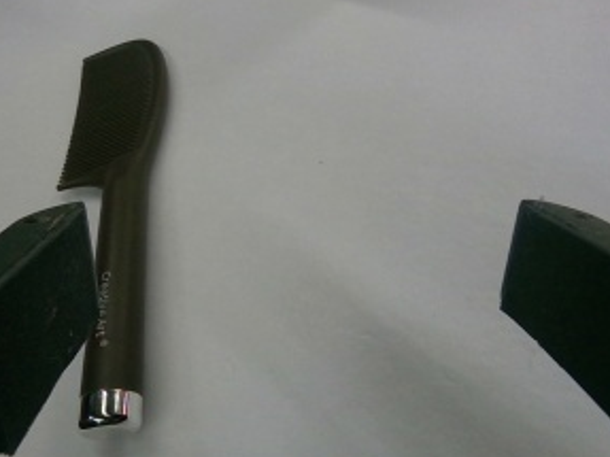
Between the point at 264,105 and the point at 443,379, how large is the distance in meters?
0.141

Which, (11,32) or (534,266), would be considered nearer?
(534,266)

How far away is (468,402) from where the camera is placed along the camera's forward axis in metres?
0.133

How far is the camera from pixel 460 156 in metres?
0.181

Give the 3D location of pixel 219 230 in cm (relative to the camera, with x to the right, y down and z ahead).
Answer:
(-3.4, 0.1, 18.1)

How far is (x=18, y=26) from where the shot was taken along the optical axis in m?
0.302

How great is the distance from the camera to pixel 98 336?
0.458ft

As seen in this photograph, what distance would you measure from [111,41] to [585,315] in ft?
0.921

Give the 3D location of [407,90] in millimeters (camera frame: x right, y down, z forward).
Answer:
(44, -60, 205)

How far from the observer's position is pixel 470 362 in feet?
0.456

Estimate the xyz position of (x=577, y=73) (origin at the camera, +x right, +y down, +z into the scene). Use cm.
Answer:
(10.8, -6.2, 19.3)

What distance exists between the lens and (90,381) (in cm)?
13.2

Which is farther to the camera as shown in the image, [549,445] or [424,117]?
[424,117]

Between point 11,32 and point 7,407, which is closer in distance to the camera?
point 7,407

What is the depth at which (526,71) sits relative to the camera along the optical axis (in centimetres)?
19.9

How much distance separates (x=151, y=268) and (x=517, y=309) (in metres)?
0.131

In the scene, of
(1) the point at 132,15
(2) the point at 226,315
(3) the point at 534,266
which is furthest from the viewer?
(1) the point at 132,15

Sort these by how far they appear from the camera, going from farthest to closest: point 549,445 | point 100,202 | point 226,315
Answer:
point 100,202
point 226,315
point 549,445

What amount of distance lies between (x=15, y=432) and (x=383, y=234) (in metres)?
0.128

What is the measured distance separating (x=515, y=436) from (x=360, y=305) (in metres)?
0.056

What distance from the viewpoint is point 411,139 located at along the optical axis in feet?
0.621

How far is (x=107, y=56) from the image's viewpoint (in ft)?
0.837

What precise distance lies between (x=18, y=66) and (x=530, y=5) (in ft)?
0.944
